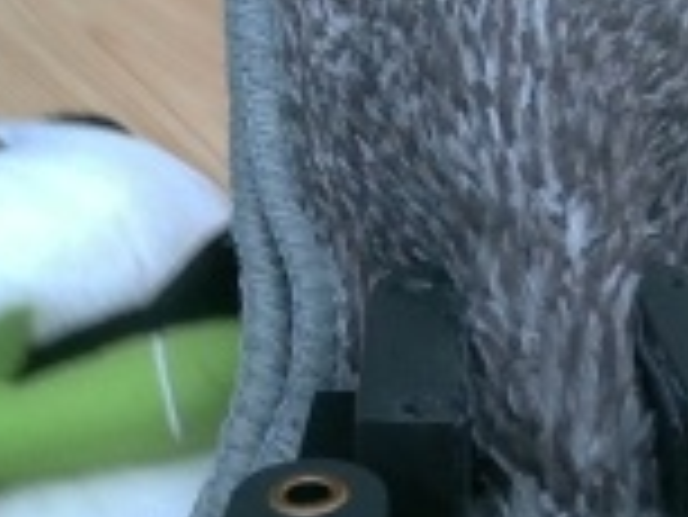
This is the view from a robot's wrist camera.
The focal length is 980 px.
- Which object lies further away from the lens, point (69, 379) or point (442, 258)?
= point (69, 379)
- How far back from the lens is point (532, 132)? [mm] Number only.
= 106
- whats closer to the camera point (654, 334) or point (335, 137)
= point (654, 334)
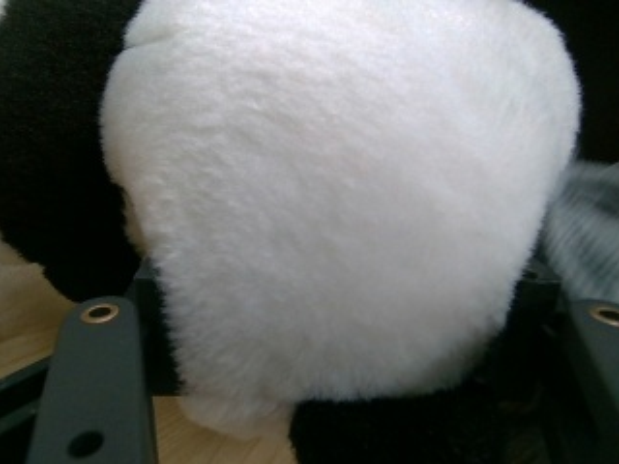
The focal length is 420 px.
- How far back from the lens is point (424, 140)? [mm] Number only.
= 63
